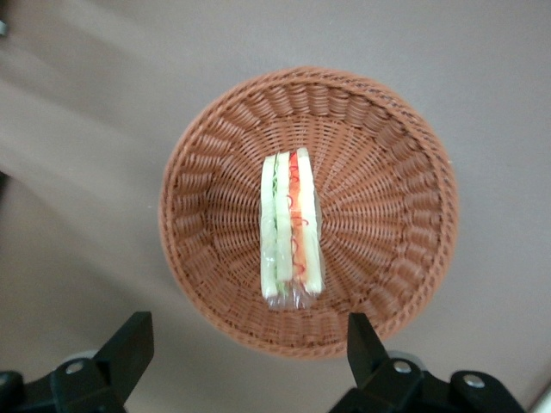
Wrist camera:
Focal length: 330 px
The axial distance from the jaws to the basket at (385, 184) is 0.20 m.
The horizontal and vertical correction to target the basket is 0.13 m right and 0.05 m up.
